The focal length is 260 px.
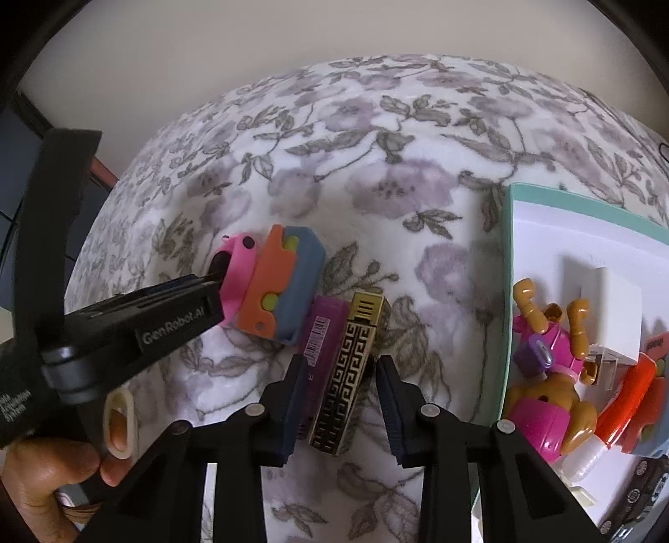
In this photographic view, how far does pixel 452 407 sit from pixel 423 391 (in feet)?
0.057

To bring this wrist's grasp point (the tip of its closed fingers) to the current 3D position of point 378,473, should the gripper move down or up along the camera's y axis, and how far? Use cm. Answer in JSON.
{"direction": "down", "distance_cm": 5.5}

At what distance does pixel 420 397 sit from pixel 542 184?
16.5 cm

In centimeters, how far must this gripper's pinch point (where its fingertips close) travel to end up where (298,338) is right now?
2.7

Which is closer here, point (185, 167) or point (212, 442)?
point (212, 442)

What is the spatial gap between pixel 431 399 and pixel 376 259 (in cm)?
8.4

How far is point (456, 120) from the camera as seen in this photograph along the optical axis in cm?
16.8

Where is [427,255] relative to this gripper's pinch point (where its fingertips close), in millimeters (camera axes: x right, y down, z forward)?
(49, -59, 11)

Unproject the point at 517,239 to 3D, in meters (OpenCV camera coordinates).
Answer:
(0.104, -0.032, 0.121)

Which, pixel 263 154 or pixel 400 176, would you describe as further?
pixel 263 154

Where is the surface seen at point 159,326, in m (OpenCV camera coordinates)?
(-0.063, 0.011, 0.074)

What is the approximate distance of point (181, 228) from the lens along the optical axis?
0.228 m

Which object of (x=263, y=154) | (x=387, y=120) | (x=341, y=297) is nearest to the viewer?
(x=341, y=297)

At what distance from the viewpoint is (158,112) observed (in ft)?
1.570

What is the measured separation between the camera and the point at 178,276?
20.3 cm

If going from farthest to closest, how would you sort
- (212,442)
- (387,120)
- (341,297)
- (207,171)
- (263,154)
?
(207,171)
(263,154)
(387,120)
(341,297)
(212,442)

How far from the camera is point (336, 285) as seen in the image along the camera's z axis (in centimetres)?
15.1

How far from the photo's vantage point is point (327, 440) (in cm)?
10.9

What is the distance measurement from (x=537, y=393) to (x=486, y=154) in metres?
0.161

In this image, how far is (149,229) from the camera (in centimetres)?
25.9

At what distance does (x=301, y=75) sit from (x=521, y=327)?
438 millimetres

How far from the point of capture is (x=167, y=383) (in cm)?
16.7

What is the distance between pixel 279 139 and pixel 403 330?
0.222 meters

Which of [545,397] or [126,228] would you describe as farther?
[126,228]

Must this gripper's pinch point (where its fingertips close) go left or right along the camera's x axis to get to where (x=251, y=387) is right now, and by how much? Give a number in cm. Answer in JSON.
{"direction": "left", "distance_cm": 5.5}

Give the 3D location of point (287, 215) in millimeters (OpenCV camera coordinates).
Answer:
(-38, -59, 183)

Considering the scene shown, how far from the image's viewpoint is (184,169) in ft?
0.949
